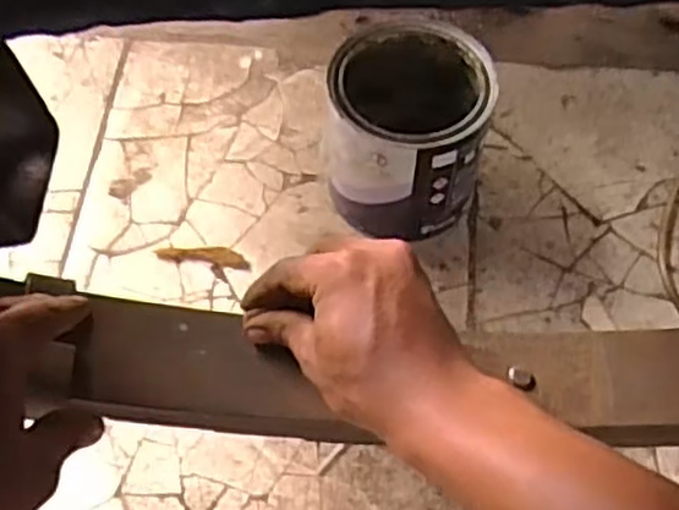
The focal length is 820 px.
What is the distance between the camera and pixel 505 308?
0.783 meters

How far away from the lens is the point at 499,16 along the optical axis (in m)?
0.970

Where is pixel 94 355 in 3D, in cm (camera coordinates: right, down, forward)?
(-13.0, 5.3, 43.5)

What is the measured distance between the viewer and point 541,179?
2.788ft

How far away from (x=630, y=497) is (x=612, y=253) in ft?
1.780

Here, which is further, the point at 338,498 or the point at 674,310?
the point at 674,310

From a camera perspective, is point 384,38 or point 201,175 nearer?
point 384,38

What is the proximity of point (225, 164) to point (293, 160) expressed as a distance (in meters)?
0.071

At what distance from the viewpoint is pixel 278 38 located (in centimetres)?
95.5

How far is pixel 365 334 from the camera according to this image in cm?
38.4

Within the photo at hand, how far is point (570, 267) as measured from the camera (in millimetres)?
802

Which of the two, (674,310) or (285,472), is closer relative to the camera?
(285,472)

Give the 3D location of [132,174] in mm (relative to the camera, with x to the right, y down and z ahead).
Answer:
(-216, -84, 863)

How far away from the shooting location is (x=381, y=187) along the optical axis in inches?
29.66

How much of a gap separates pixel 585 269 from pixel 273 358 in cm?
44.0

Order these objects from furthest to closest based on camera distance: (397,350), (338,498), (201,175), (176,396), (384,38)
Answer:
(201,175)
(384,38)
(338,498)
(176,396)
(397,350)

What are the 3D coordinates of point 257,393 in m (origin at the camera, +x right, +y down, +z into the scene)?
(-0.046, 0.077, 0.455)

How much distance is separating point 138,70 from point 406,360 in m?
0.662

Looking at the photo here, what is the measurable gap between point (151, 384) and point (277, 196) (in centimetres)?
42.4

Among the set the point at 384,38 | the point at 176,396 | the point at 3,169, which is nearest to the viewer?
the point at 3,169

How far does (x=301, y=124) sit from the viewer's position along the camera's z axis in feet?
2.929

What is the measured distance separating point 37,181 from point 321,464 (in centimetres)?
45.6

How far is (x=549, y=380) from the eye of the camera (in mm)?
480
